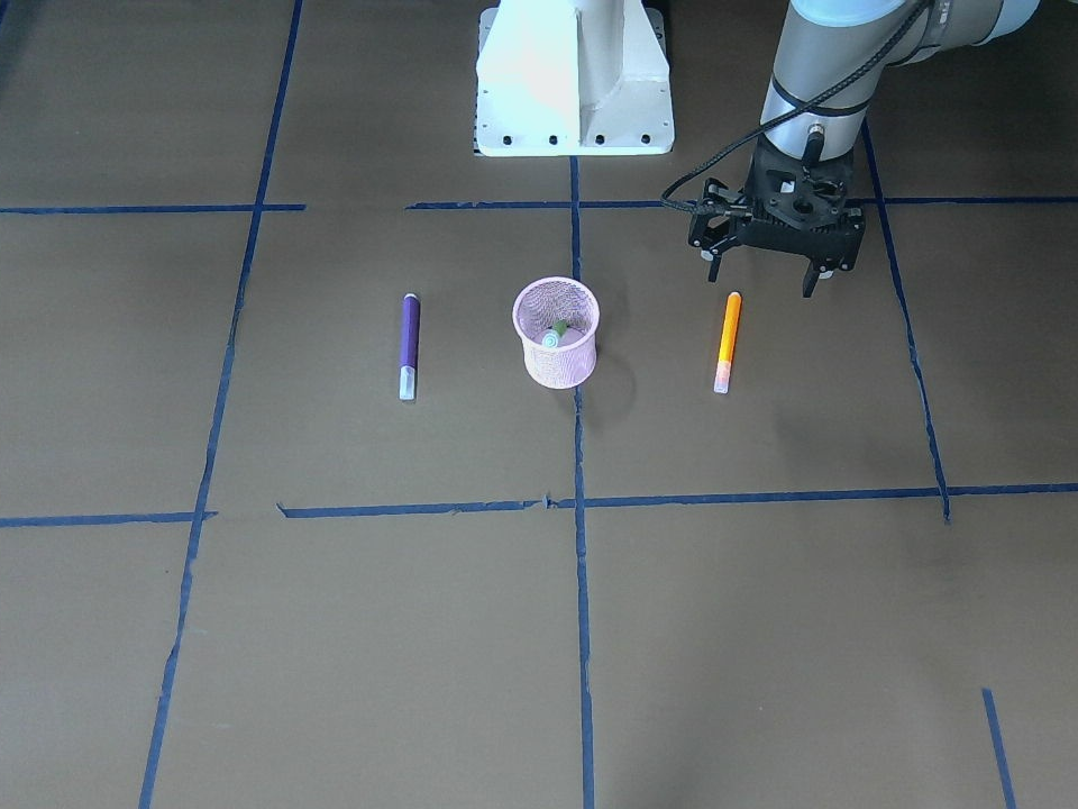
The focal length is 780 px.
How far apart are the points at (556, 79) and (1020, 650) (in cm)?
86.1
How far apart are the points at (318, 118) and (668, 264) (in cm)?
51.1
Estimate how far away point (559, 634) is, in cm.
77.8
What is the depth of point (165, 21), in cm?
109.2
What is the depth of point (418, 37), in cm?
111.1
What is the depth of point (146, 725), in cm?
72.8
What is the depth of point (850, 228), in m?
0.573
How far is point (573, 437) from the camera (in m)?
0.864
